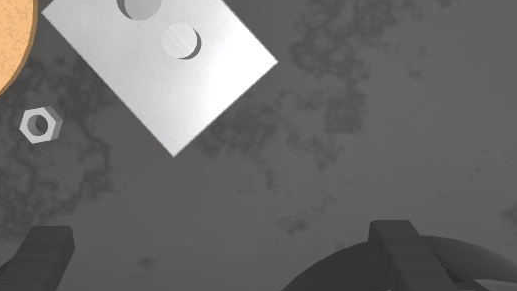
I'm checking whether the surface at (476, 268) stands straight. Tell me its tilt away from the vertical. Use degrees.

2

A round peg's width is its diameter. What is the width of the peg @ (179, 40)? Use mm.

11

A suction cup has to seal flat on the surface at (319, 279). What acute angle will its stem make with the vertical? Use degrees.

86

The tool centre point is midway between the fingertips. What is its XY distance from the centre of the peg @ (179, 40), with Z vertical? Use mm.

53

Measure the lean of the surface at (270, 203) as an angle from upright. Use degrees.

90

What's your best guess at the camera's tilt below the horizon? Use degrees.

82

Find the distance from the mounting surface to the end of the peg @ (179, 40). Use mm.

13

